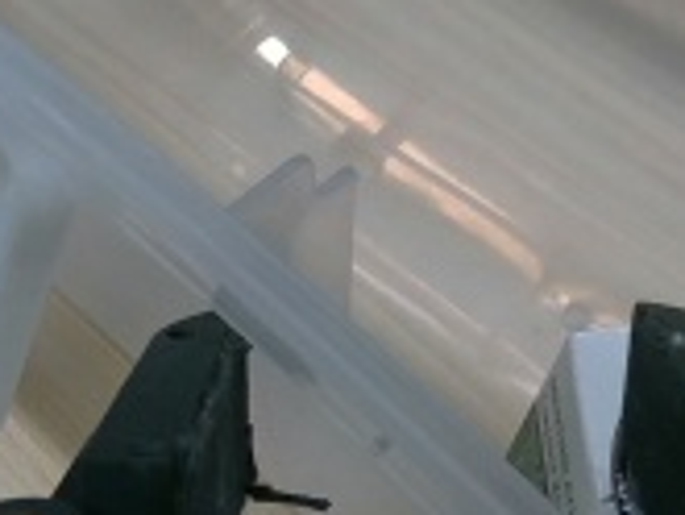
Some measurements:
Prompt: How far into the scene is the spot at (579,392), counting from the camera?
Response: 5 inches.

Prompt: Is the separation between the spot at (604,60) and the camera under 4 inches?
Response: No.

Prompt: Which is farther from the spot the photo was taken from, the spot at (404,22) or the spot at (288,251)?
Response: The spot at (404,22).

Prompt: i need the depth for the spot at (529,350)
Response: 8 inches.

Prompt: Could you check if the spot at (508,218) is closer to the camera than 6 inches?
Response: No.

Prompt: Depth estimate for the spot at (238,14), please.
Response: 9 inches.

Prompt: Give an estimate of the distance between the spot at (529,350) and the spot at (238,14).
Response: 5 inches.

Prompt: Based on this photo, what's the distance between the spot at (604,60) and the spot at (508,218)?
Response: 2 inches.

